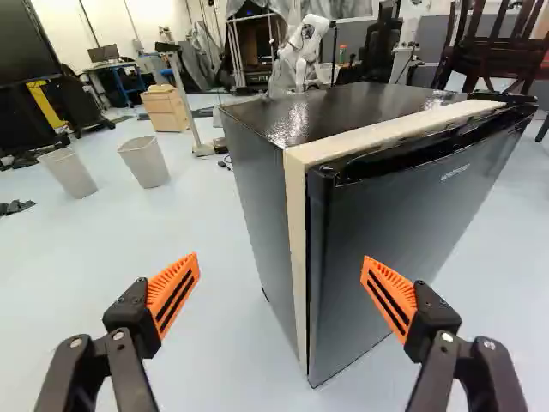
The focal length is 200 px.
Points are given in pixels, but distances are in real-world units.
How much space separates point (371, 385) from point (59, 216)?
7.594ft

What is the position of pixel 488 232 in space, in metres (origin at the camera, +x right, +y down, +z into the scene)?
(1.174, 0.096, 1.150)

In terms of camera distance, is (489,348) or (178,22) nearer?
(489,348)

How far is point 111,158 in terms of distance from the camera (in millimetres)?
2499

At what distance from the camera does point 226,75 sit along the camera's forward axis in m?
5.89

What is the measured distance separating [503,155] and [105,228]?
196.6 cm

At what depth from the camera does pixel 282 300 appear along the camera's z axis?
601 mm

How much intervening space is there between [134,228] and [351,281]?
1.54 meters

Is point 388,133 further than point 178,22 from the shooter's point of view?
No

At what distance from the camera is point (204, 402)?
0.65 meters

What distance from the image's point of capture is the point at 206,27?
6.11 m

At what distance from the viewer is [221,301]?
3.040 feet

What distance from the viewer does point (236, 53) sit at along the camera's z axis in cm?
468.4

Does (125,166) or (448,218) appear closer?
(448,218)

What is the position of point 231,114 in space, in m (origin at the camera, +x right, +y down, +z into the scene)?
(-0.106, -0.205, 0.415)

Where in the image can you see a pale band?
(295, 250)

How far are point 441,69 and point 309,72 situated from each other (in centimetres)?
132.0

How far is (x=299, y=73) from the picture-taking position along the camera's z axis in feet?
7.12
